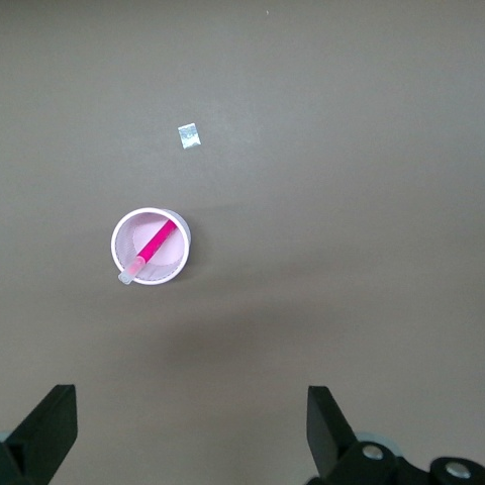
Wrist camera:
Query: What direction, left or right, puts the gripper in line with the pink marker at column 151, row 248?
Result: Left, judging by the image.
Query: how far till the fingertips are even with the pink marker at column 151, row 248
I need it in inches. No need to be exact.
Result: 12in ahead.
